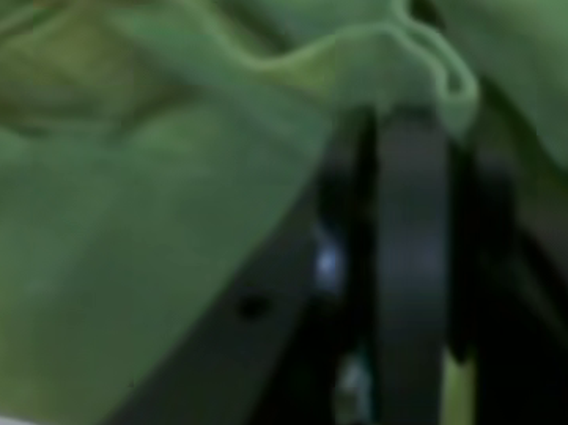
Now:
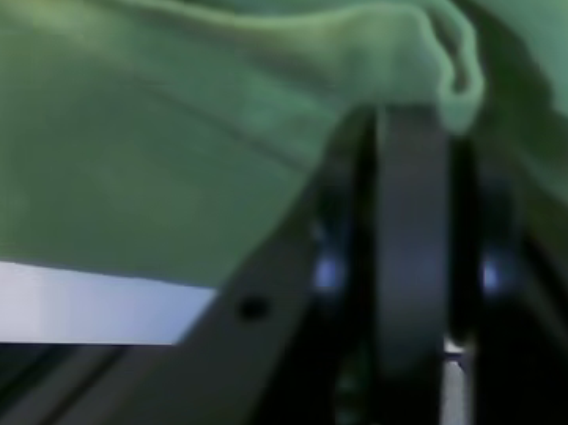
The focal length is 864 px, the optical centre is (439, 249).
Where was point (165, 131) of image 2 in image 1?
out of view
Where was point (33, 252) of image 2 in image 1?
out of view
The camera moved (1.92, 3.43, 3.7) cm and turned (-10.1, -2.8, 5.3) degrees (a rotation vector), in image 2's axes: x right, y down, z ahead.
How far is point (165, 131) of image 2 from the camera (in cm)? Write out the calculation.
In image 1: out of view, so can't triangulate
Depth by eye ≈ 17.5 cm
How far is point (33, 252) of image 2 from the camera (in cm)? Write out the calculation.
In image 1: out of view, so can't triangulate
Depth by eye ≈ 19.5 cm
